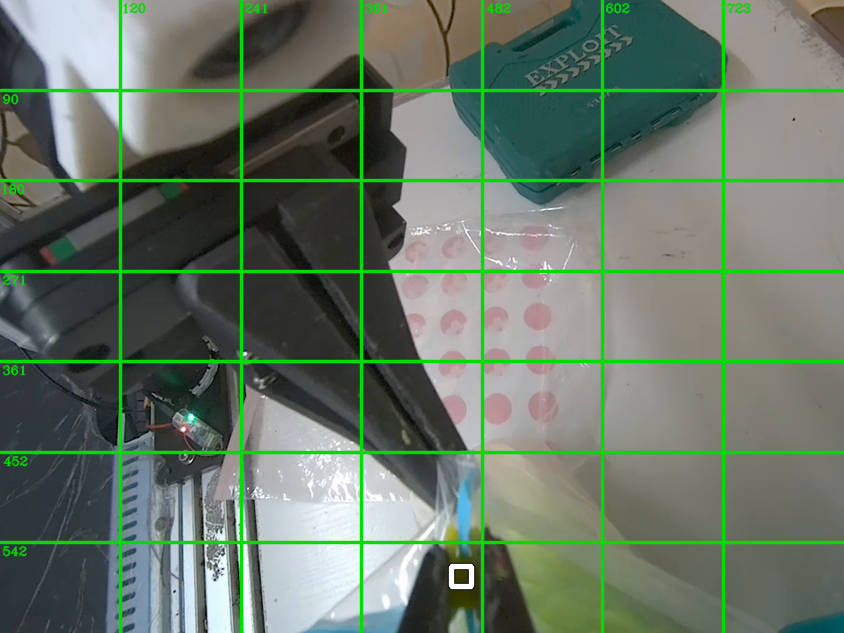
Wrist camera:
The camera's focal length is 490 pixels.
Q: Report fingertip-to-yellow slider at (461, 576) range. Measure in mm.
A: 8 millimeters.
